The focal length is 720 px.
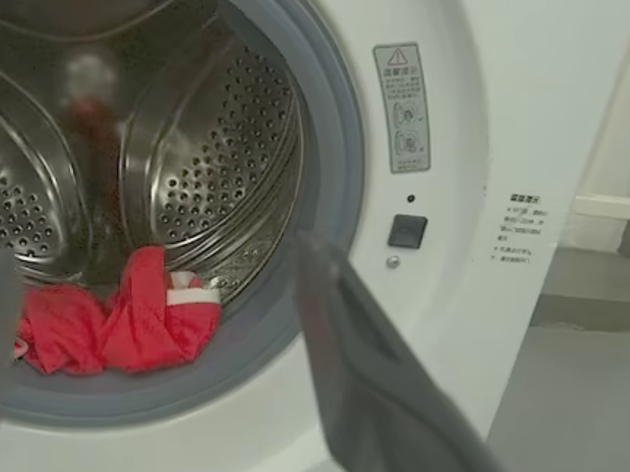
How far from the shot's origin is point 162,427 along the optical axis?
483mm

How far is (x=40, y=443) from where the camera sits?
18.06 inches

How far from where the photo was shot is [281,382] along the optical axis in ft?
1.618

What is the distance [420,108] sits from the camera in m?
0.434

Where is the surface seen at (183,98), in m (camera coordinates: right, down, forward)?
(-0.131, -0.139, 0.714)

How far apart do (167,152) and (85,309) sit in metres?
0.270

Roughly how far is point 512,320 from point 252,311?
0.164m

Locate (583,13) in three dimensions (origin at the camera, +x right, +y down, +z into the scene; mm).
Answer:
(146, -123, 419)

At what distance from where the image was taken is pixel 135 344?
1.580ft

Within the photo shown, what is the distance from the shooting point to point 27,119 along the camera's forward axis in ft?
2.291

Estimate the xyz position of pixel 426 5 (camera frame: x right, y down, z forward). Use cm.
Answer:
(6.1, -12.7, 40.4)

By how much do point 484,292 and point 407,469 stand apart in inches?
16.53

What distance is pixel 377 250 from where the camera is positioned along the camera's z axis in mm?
469

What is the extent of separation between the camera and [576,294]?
1.501m

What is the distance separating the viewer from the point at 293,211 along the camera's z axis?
471 millimetres
